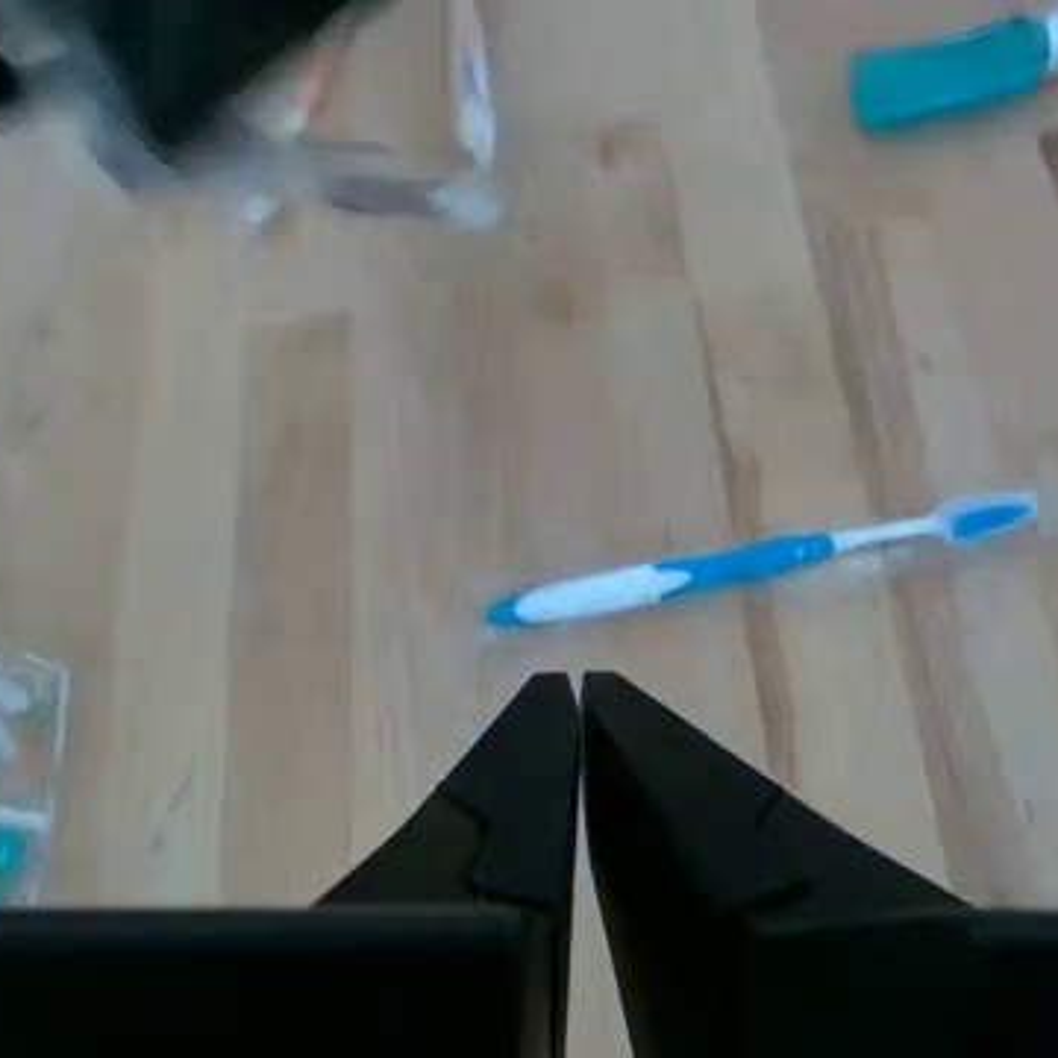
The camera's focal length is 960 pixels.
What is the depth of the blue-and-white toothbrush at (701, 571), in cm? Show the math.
True span ~ 18.3 cm
Edge pixels: (490, 611), (1039, 508)
Span in the image = sqrt((1039 - 490)**2 + (611 - 508)**2) = 559 px
Depth = focal length * true span / span in the image = 960 * 18.3 / 559 = 31.4 cm
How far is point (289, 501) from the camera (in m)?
0.373
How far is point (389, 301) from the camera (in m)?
0.400
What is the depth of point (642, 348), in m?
0.370
